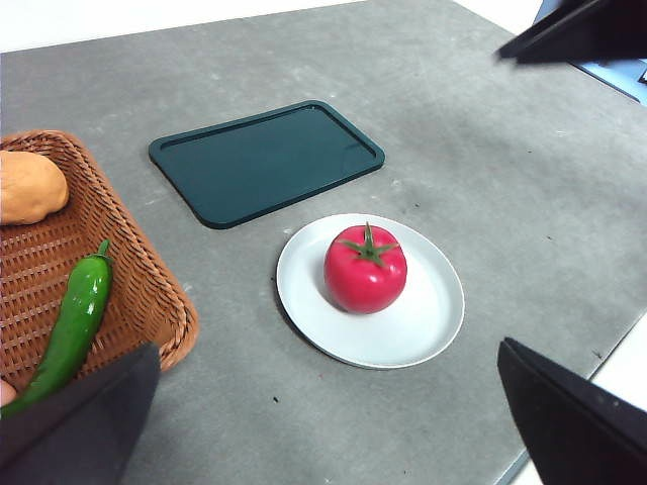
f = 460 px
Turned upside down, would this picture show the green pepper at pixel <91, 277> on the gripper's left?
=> no
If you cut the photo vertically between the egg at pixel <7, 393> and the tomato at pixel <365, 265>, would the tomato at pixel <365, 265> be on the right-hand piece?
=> yes
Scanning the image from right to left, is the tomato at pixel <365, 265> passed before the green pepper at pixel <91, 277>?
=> yes
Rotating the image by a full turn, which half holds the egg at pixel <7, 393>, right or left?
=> left
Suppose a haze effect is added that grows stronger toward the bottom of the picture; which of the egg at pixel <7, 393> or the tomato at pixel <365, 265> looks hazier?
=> the egg
